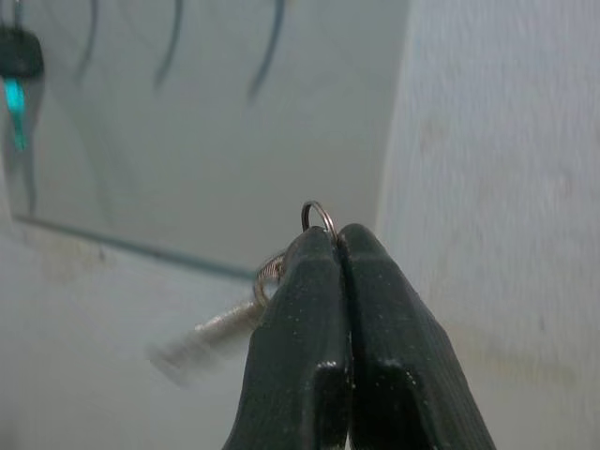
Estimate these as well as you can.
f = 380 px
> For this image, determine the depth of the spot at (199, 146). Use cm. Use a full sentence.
The distance between the lens and the spot at (199, 146) is 22.4 cm.
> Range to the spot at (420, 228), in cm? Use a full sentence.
The z-distance from the camera to the spot at (420, 228) is 19.8 cm.
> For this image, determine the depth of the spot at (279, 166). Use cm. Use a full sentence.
Measured from the camera, the spot at (279, 166) is 21.0 cm away.
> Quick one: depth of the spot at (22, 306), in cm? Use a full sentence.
The camera is separated from the spot at (22, 306) by 33.4 cm.
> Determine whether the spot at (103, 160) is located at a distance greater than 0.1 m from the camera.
yes
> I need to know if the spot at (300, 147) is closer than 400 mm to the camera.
yes
